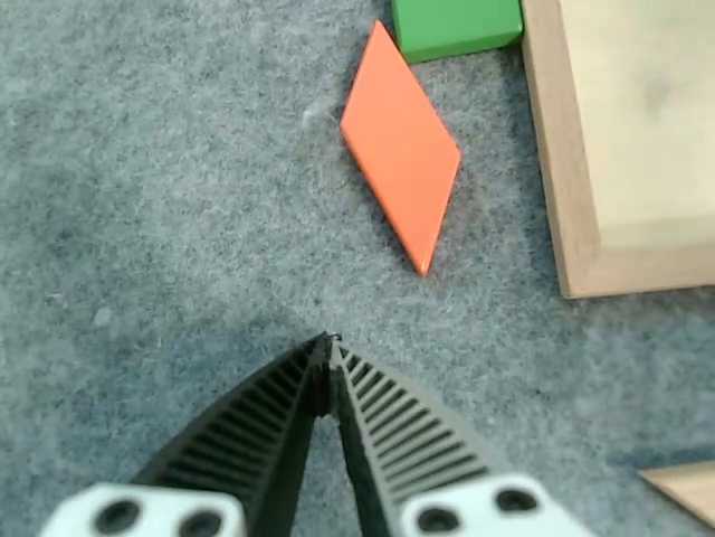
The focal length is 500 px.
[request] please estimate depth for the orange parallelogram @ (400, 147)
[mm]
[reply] 136 millimetres
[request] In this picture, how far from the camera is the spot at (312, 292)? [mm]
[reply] 143 millimetres
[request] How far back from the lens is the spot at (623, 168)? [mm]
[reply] 133 millimetres
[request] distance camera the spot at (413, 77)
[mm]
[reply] 140 millimetres
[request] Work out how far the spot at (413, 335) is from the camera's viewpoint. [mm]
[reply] 137 millimetres
